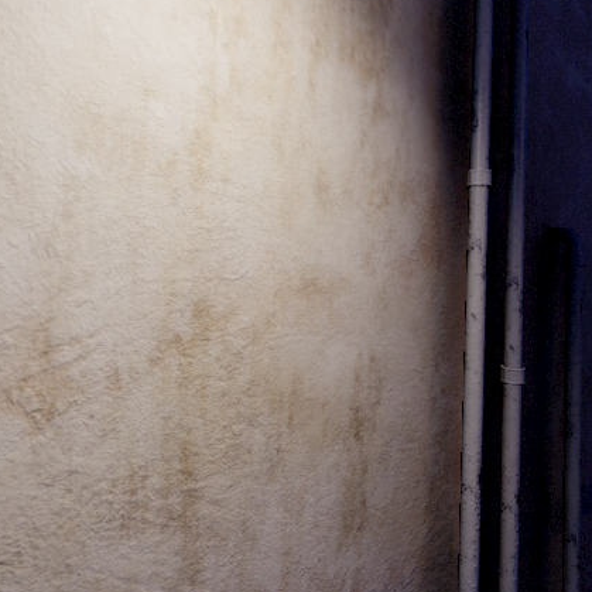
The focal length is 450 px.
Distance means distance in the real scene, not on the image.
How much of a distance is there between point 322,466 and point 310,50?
3.43ft

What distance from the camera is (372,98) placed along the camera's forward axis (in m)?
1.20

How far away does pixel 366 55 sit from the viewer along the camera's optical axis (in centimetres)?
118

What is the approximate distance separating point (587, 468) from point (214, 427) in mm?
1743

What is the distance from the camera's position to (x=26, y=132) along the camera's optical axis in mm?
799

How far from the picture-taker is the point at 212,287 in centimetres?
99

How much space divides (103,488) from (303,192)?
0.73 m

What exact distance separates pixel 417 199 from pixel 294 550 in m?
0.97

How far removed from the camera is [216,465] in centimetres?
103

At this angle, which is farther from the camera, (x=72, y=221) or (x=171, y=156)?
(x=171, y=156)

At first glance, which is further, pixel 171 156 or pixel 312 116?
pixel 312 116

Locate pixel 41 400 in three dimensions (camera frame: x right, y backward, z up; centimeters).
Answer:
(-44, -85, -18)

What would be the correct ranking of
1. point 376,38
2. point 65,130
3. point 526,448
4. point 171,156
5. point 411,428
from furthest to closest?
point 526,448
point 411,428
point 376,38
point 171,156
point 65,130

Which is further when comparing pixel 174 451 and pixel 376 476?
pixel 376 476

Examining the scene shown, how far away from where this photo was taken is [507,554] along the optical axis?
1426 millimetres

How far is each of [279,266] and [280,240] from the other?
0.20 feet

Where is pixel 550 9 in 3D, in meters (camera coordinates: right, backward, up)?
(1.05, -1.68, 1.18)

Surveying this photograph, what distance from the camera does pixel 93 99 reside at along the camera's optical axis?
0.85 metres

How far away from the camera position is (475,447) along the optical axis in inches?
51.4

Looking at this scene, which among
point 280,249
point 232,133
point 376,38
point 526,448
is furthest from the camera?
point 526,448

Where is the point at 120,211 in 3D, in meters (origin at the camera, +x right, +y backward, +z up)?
(-0.33, -0.89, 0.17)

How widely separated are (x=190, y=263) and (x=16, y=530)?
1.75 ft

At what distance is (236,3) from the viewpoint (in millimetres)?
978
